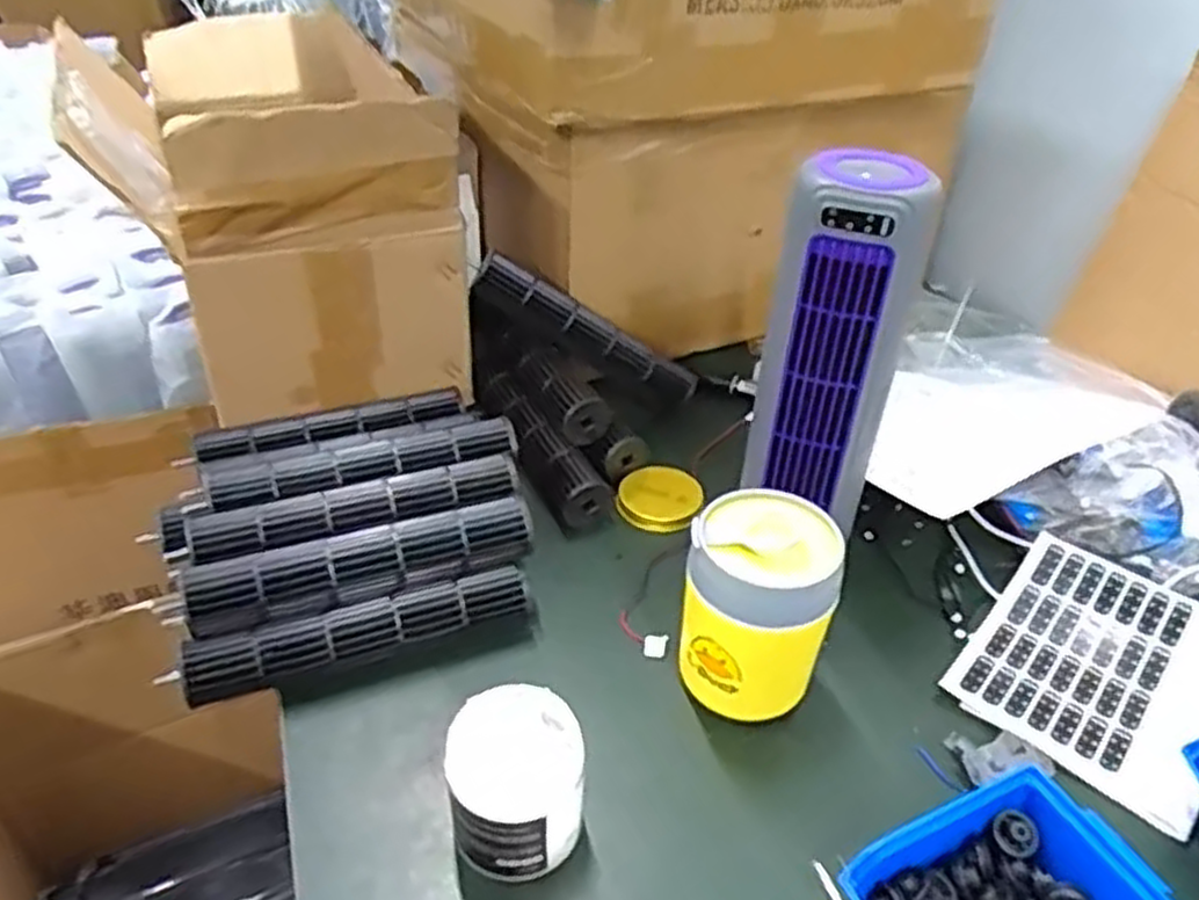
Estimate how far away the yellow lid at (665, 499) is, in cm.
75.3
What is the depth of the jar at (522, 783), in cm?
49.6
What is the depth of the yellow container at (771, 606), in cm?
56.3
